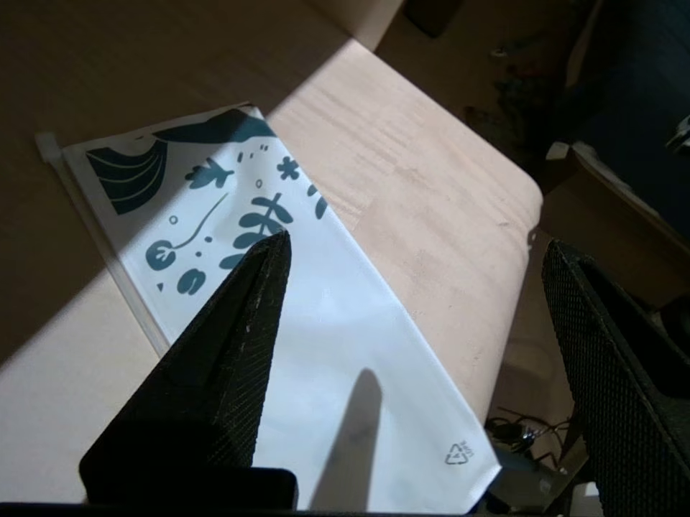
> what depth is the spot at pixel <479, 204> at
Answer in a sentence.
That's 13.0 in.
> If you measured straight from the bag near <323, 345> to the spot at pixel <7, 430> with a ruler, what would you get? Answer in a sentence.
I'd say 4.9 in.
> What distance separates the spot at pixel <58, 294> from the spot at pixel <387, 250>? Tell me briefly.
Best guess: 6.4 in.
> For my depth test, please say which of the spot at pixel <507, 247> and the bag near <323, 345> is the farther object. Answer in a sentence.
That would be the spot at pixel <507, 247>.
